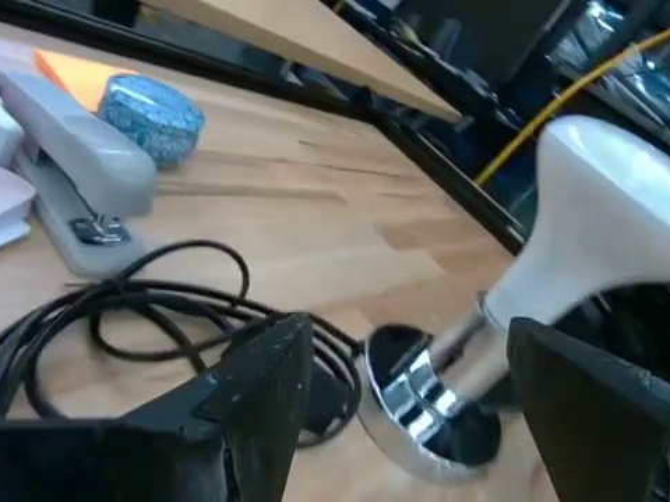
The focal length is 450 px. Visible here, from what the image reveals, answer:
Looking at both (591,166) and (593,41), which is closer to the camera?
(591,166)

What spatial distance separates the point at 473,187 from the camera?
2.226 ft

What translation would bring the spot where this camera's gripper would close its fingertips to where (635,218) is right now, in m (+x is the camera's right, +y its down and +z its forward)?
(0.092, -0.032, 0.047)

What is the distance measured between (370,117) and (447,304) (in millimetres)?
410

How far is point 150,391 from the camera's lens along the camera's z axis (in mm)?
186

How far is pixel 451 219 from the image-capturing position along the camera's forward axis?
60.7 centimetres

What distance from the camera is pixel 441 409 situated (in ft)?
0.793

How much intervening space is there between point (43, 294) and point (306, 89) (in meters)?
0.481

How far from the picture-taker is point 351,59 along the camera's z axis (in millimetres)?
754

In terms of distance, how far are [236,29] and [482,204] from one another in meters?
0.407

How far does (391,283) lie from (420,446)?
164 millimetres

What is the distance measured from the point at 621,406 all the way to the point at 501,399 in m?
0.212

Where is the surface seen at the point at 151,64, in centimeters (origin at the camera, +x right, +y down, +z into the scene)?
(-16.4, -16.7, 41.4)

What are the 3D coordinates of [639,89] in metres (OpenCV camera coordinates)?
(1.100, -0.582, 1.564)

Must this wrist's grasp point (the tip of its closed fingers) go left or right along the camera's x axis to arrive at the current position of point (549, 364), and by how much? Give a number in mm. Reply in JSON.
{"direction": "right", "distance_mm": 23}

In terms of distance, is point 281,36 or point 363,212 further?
point 281,36

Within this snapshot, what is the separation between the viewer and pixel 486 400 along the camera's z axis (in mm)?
253

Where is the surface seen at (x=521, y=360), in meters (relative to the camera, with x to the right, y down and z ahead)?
(0.039, 0.023, 0.092)

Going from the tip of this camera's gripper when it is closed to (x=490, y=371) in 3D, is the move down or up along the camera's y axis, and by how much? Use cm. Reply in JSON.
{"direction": "down", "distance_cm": 4.2}

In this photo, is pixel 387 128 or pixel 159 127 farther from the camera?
pixel 387 128

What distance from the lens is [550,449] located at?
81 millimetres

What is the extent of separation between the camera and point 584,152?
166mm

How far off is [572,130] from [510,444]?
0.759 feet

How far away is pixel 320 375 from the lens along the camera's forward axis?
0.761 feet

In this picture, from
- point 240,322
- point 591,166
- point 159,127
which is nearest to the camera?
point 591,166

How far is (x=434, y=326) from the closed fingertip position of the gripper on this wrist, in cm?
27.0

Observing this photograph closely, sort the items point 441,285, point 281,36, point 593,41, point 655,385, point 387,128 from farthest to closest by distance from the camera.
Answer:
point 593,41, point 387,128, point 281,36, point 441,285, point 655,385
